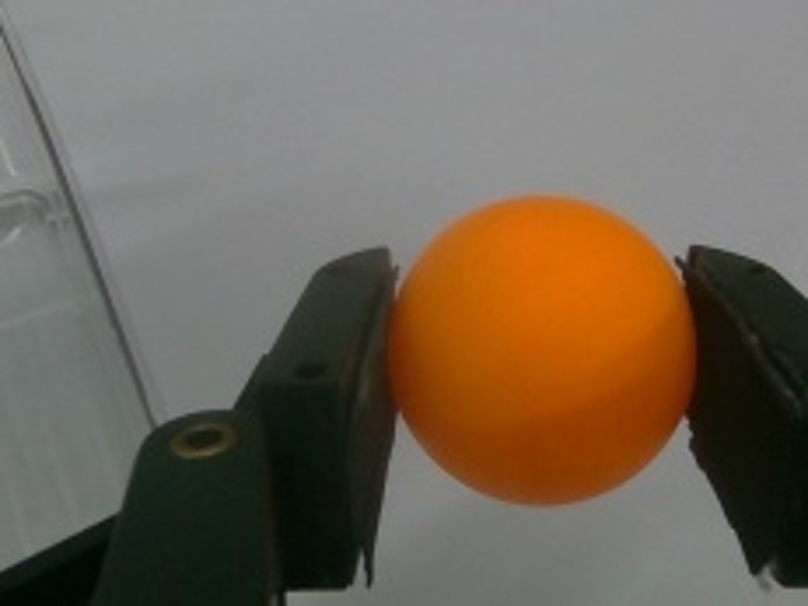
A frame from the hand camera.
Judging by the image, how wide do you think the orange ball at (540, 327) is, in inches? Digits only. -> 1.3
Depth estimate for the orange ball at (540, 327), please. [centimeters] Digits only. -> 7.5
